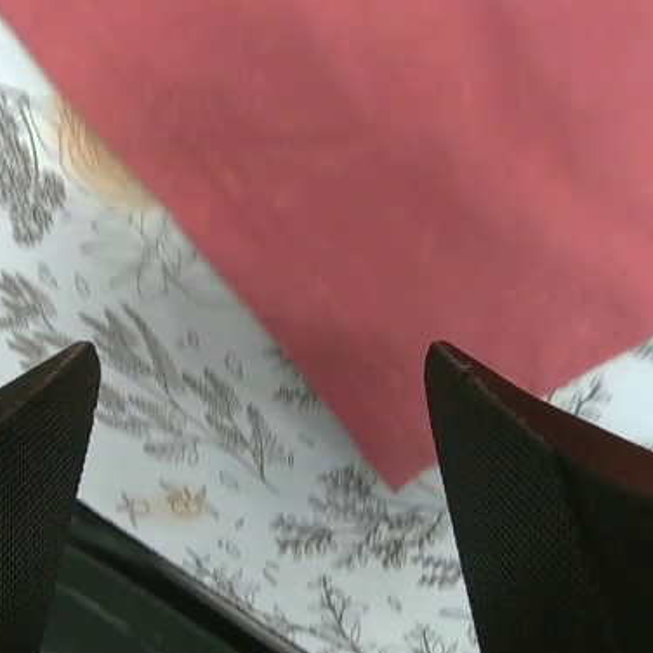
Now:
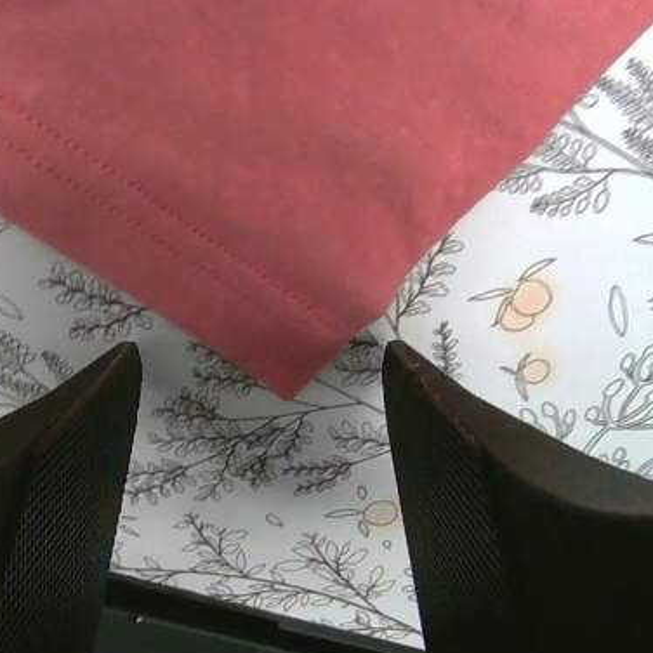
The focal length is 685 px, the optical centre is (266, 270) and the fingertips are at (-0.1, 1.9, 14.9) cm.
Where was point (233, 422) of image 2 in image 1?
[382, 502]
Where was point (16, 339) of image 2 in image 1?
[231, 390]
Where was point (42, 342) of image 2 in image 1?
[250, 398]
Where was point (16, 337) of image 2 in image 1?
[232, 389]
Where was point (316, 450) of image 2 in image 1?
[446, 548]
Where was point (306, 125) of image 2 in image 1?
[468, 278]
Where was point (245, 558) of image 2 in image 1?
[360, 632]
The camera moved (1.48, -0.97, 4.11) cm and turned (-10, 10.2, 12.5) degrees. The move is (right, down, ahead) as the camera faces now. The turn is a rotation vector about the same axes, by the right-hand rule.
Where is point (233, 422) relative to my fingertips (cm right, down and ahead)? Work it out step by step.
Match in image 1: (382, 502)
Lens distortion: small
Without the rotation = (382, 502) rotated by (10, -10.2, -12.5) degrees = (290, 357)
Disparity in y = 357 - 422 = -65 px
Pixels from centre = 357 - 270 = 87 px
Depth = (focal length * move down - pixels from centre * move ahead) / disparity = (685 * (-0.97) - 87 * 4.11) / (-65) = (-664.45 - 357.57) / (-65) = -1022.02 / (-65) = 15.7 cm
Right of the camera = (x - centre x) * depth / focal length = (233 - 266) * 15.7 / 685 = -0.8 cm
Down from the camera = (y - centre y) * depth / focal length = (422 - 270) * 15.7 / 685 = 3.5 cm
From the fingertips = (right, down, depth) - fingertips = (-0.8, 3.5, 15.7) - (-0.1, 1.9, 14.9) = (-0.7, 1.6, 0.8) cm
Between the fingers? maybe
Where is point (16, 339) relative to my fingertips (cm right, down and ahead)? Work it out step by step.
Match in image 1: (231, 390)
Lens distortion: small
Without the rotation = (231, 390) rotated by (10, -10.2, -12.5) degrees = (123, 289)
Disparity in x = 123 - 16 = 107 px
Pixels from centre = 123 - 266 = -143 px
Depth = (focal length * move right - pixels from centre * move ahead) / disparity = (685 * 1.48 - (-143) * 4.11) / 107 = (1013.8 - (-587.73)) / 107 = 1601.53 / 107 = 15.0 cm
Right of the camera = (x - centre x) * depth / focal length = (16 - 266) * 15.0 / 685 = -5.5 cm
Down from the camera = (y - centre y) * depth / focal length = (339 - 270) * 15.0 / 685 = 1.5 cm
From the fingertips = (right, down, depth) - fingertips = (-5.5, 1.5, 15.0) - (-0.1, 1.9, 14.9) = (-5.4, -0.4, 0.1) cm
Between the fingers? no
